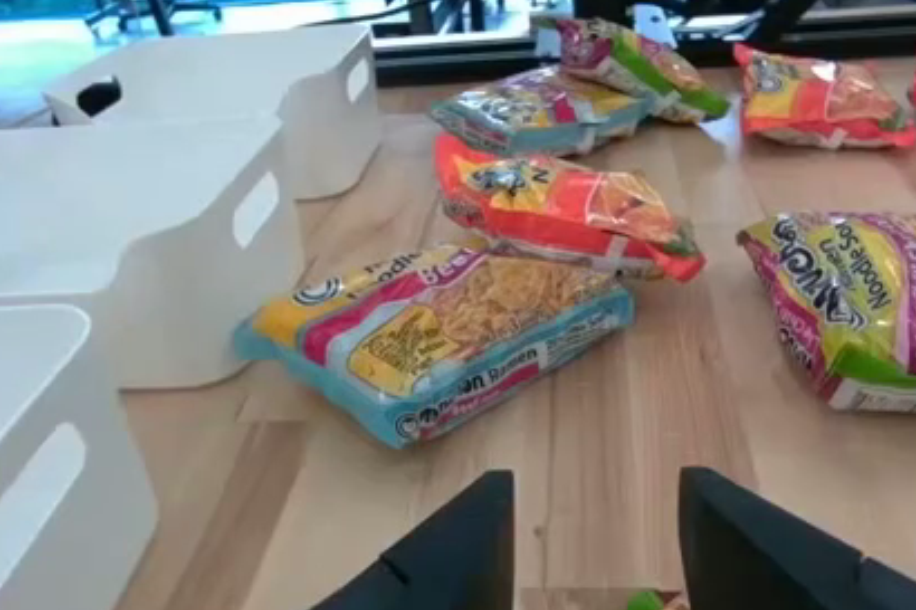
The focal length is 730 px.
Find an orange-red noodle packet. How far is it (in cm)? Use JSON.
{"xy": [557, 211], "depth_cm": 33.1}
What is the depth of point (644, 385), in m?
0.31
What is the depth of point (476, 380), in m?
0.28
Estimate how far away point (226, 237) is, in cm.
31.3
